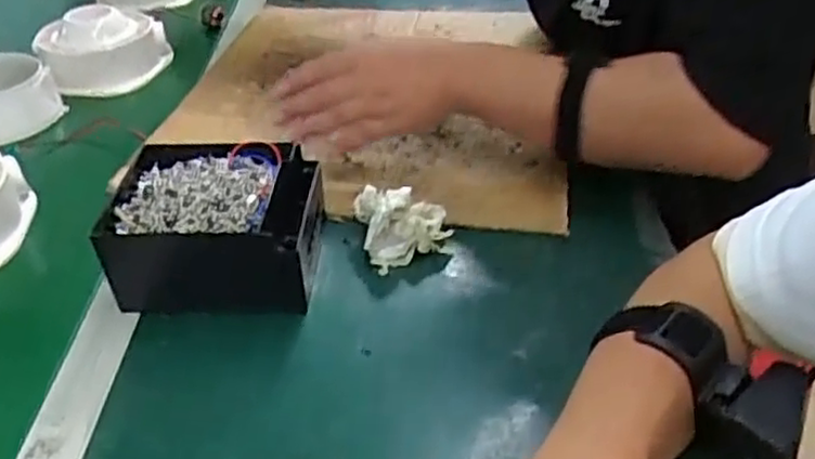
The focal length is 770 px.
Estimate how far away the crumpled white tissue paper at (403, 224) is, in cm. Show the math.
Endpoints: (366, 230), (454, 230)
Actual size ≈ 7.0 cm
Apparent size = 454 − 366 = 88 px
Depth = focal length × actual size ÷ apparent size = 770 × 7.0 ÷ 88 = 61.2 cm
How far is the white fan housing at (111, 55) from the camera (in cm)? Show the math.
Endpoints: (32, 51), (173, 51)
Actual size ≈ 16.5 cm
Apparent size = 173 − 32 = 141 px
Depth = focal length × actual size ÷ apparent size = 770 × 16.5 ÷ 141 = 90.1 cm
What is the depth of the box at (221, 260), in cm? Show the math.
Endpoints: (93, 226), (321, 226)
Actual size ≈ 17.3 cm
Apparent size = 321 − 93 = 228 px
Depth = focal length × actual size ÷ apparent size = 770 × 17.3 ÷ 228 = 58.4 cm
